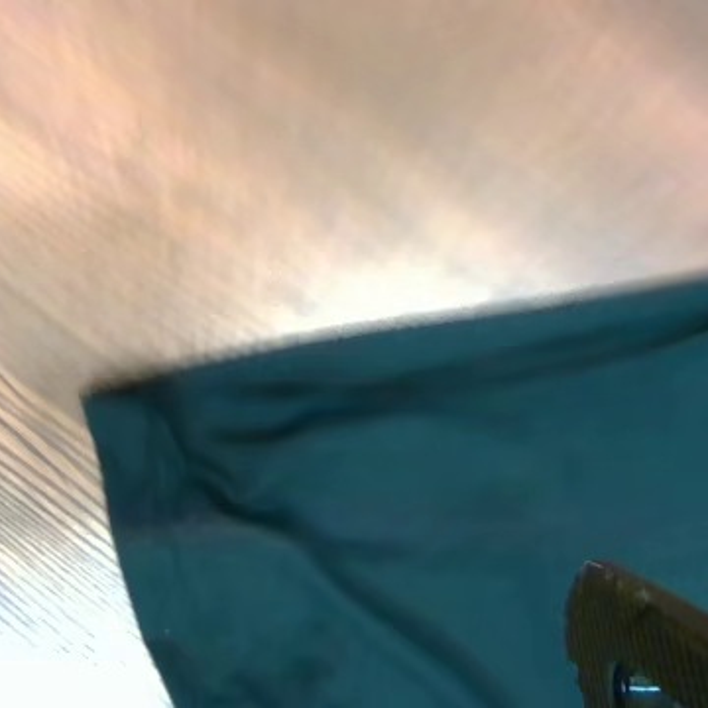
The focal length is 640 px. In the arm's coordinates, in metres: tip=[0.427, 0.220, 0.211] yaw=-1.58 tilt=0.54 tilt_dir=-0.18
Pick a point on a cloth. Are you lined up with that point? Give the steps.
Cloth: pixel (374, 484)
Going straight down, the gripper lands at: (221, 458)
Gap right in the picture ~ 0.078 m
Gap up in the picture ~ -0.013 m
Picture right, in the arm's axes = (cos(yaw), sin(yaw)) = (cos(-1.58), sin(-1.58)) = (-0.009, -1.000)
Picture up, in the arm's axes = (-sin(yaw), cos(yaw)) = (1.000, -0.009)
Move = gap right * picture right + gap up * picture up = 0.078 * (-0.009, -1.000) + (-0.013) * (1.000, -0.009) = (-0.014, -0.078) m
New position = tip + move = (0.427, 0.220) + (-0.014, -0.078) = (0.413, 0.142) m
Length of the move = sqrt((-0.014)**2 + (-0.078)**2) = 0.079 m
Lined up (within 0.02 m)? 0.079 >= 0.02, so no
